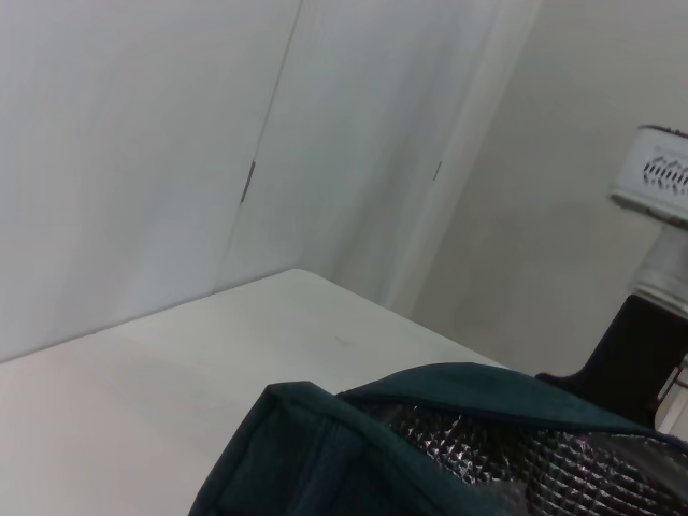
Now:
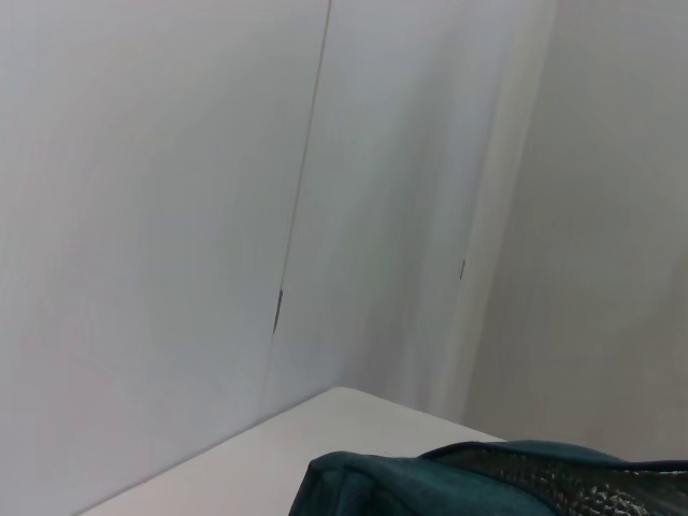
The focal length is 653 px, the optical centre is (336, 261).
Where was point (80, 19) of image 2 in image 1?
out of view
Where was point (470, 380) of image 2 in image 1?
[423, 281]
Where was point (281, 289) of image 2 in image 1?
[253, 161]
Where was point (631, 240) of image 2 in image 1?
[607, 167]
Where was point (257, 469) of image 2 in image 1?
[207, 337]
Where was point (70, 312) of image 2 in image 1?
[24, 147]
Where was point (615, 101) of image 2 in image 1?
[622, 20]
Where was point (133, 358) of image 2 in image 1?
[90, 208]
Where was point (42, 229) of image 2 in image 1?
[0, 48]
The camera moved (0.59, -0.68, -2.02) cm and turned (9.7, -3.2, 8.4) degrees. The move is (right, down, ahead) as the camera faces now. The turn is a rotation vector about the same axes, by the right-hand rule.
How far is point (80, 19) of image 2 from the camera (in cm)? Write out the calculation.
In image 1: out of view, so can't triangulate
Estimated depth ≈ 38.3 cm
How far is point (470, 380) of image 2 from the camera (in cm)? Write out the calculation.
In image 1: (423, 281)
Lens distortion: small
Corrected for the turn = (423, 281) rotated by (-9.7, 3.2, -8.4) degrees = (473, 377)
Disparity in x = 473 - 470 = 3 px, too small to triangulate
Estimated depth ≈ 179.0 cm
